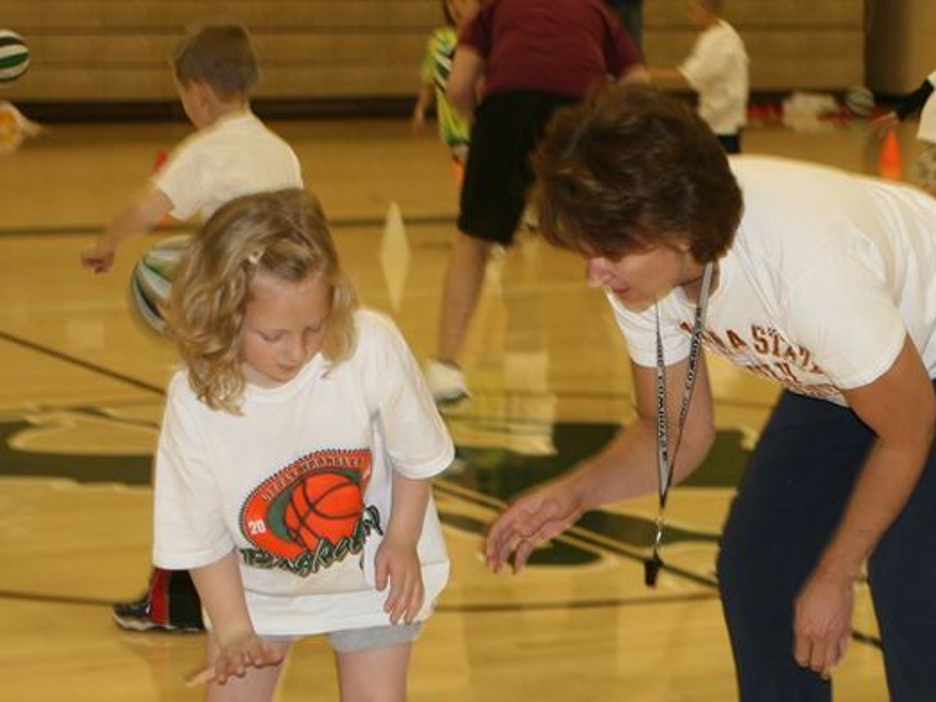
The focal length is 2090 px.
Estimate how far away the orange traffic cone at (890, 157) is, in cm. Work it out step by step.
Edge pixels: (890, 129), (890, 179)
True size ≈ 35.0 cm
Apparent size = 179 - 129 = 50 px
Depth = focal length * true size / apparent size = 2090 * 35.0 / 50 = 1463.0 cm
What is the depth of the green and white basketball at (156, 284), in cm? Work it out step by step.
Edge pixels: (183, 234), (156, 334)
True size ≈ 25.5 cm
Apparent size = sqrt((183 - 156)^2 + (334 - 234)^2) = 104 px
Depth = focal length * true size / apparent size = 2090 * 25.5 / 104 = 512.5 cm
